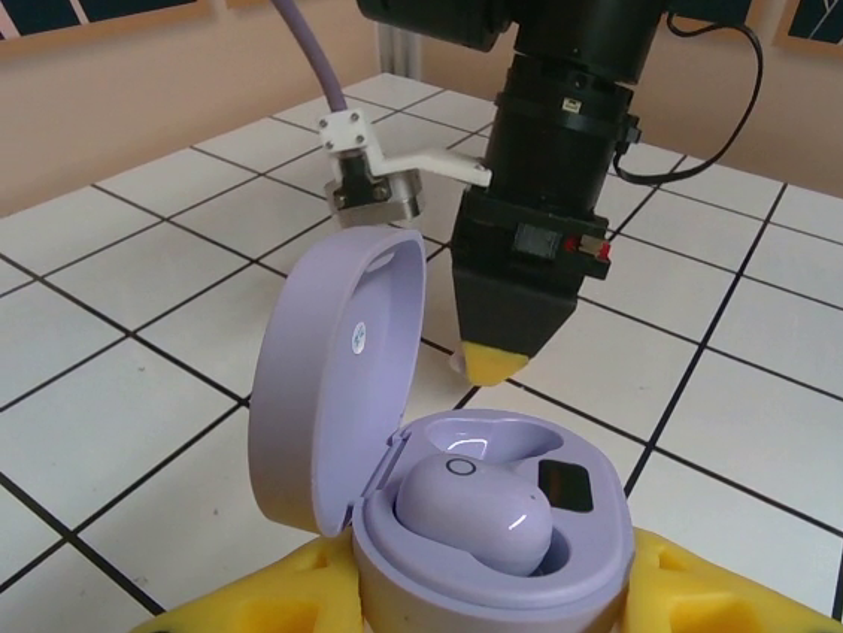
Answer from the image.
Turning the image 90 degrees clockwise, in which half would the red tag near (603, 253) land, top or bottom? Bottom.
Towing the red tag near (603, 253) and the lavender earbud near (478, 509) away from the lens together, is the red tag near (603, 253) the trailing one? No.
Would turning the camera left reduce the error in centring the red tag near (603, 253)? No.
